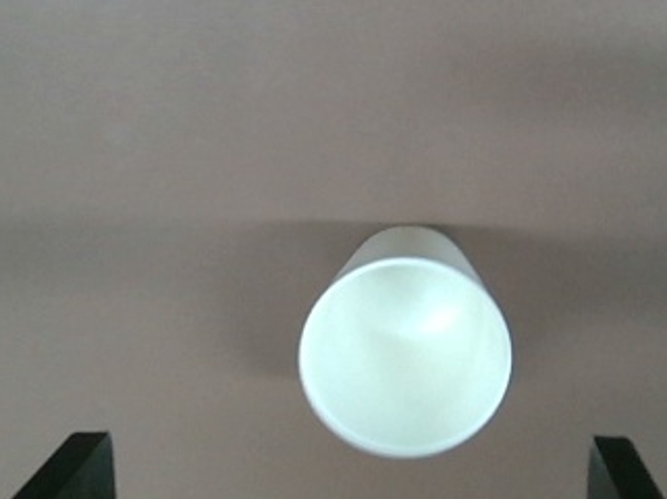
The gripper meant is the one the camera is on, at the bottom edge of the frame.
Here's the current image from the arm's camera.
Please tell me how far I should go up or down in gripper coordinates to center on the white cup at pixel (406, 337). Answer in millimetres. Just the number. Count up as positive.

-32

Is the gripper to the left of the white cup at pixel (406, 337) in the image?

yes

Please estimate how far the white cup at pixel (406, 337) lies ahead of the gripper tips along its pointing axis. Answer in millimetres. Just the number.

211

